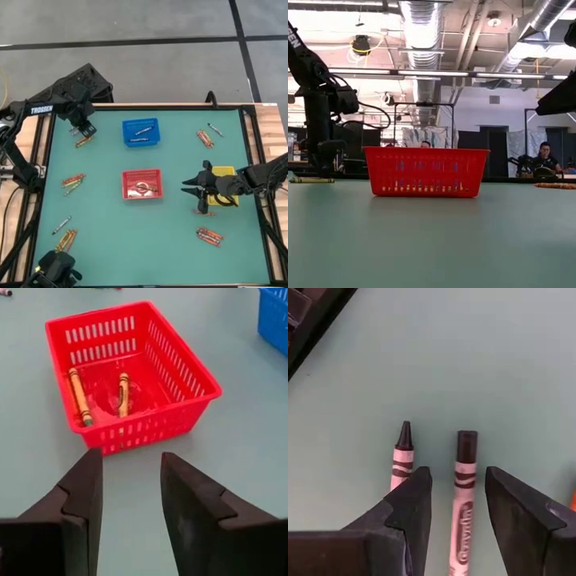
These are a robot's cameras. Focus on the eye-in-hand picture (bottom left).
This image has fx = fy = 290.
- the red basket at (129,369) distance to camera: 0.32 metres
